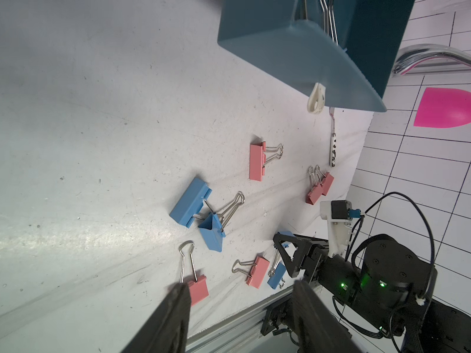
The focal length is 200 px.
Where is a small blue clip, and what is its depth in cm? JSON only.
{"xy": [187, 207], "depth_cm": 22.1}
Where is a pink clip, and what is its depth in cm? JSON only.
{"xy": [319, 188], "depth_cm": 46.8}
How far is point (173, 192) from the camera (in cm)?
22.0
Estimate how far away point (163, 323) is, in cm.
6.7
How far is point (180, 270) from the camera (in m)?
0.26
